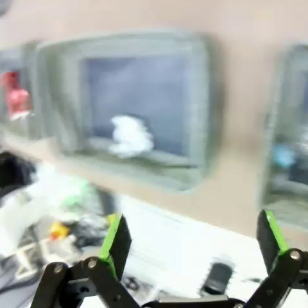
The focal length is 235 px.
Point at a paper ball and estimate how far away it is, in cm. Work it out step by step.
Location: (130, 134)
Opposite edges: (131, 115), (131, 157)
Span in pixels = 157 - 115 = 42 px
True span: about 7.0 cm
Depth = focal length * true span / span in pixels = 235 * 7.0 / 42 = 39.2 cm
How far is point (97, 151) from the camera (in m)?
0.441
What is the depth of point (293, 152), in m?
0.293
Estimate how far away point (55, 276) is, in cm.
8.5
